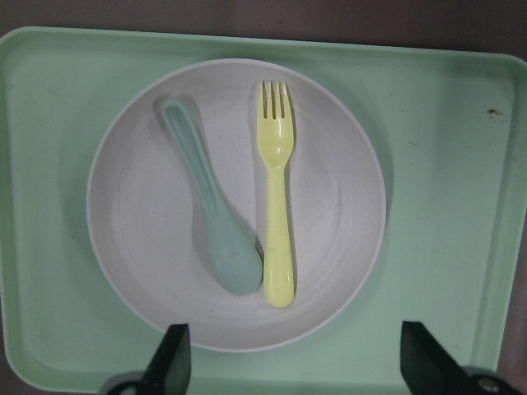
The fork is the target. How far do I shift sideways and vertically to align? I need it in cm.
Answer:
0 to the left / 4 up
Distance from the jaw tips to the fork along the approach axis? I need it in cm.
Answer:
11
